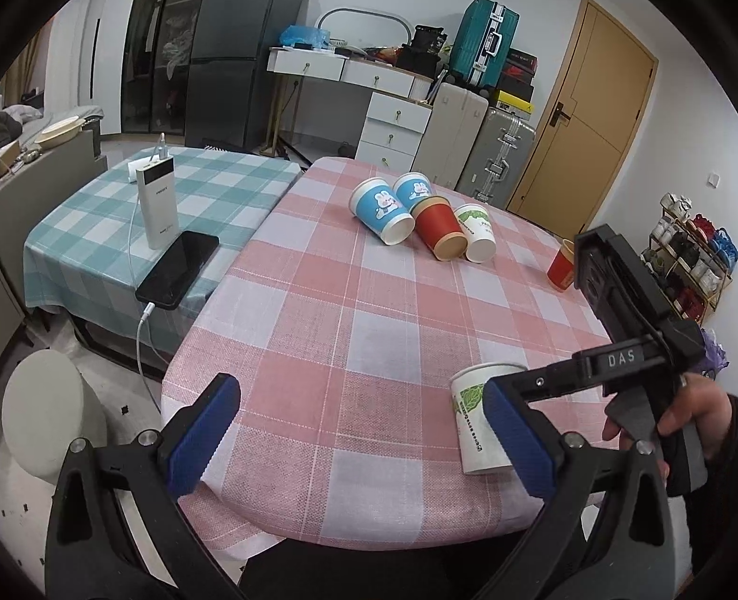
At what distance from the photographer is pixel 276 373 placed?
240mm

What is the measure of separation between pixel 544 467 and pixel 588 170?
3.27 metres

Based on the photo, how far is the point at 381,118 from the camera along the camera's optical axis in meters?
1.54

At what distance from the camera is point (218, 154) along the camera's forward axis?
74.9 cm

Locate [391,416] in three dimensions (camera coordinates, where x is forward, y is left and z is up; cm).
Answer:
(24.0, -2.0, -10.2)

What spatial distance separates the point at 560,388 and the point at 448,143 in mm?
1821

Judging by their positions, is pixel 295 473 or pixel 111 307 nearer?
pixel 295 473

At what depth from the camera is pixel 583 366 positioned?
0.453 feet

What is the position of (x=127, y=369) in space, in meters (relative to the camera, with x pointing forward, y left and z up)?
(0.591, 0.678, -0.200)

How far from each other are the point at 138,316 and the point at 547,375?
0.57m

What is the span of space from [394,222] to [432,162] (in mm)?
1575

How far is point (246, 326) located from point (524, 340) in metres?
0.35

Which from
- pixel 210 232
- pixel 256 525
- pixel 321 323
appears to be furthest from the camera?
pixel 210 232

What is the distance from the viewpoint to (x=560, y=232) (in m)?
2.62

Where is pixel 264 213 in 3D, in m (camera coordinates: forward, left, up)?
(0.566, 0.220, 0.181)

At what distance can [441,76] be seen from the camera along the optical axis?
53.36 inches

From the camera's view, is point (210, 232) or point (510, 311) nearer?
point (510, 311)

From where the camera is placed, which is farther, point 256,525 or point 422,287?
point 422,287

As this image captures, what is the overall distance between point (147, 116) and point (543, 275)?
2862 mm

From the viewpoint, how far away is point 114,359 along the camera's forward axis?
1.893ft

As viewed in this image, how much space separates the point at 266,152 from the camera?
1.82m

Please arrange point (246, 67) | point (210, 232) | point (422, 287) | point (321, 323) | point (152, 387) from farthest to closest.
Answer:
point (246, 67)
point (152, 387)
point (210, 232)
point (422, 287)
point (321, 323)

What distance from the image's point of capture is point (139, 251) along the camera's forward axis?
399mm
